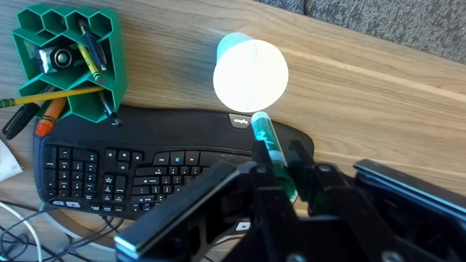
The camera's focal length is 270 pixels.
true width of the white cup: 3.5 inches
